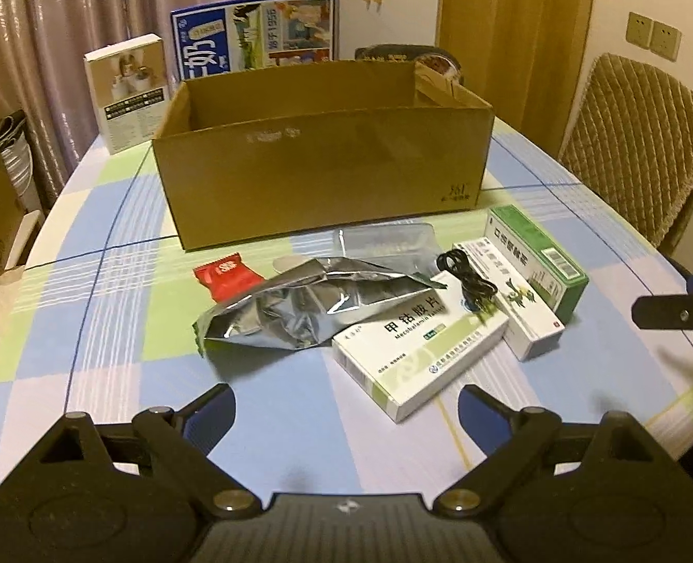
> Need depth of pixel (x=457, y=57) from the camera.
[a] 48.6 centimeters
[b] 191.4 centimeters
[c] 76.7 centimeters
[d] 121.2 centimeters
c
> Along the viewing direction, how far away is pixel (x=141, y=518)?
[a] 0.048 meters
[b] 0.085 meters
a
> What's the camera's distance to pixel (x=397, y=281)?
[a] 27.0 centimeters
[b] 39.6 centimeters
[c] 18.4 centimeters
a
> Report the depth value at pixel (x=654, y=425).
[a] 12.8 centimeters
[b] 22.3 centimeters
b
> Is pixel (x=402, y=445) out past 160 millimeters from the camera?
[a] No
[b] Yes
b
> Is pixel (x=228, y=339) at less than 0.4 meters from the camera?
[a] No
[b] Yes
b
